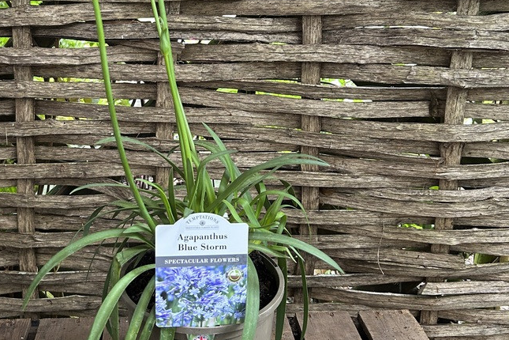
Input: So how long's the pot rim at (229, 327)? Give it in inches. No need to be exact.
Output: 7 in
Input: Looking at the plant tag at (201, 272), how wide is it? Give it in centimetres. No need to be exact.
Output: 10 cm
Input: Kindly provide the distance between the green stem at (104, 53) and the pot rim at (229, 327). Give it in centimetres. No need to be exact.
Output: 33 cm
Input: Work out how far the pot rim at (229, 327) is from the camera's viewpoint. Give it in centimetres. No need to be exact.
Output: 108 cm
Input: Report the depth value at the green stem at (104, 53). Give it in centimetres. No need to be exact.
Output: 105 cm
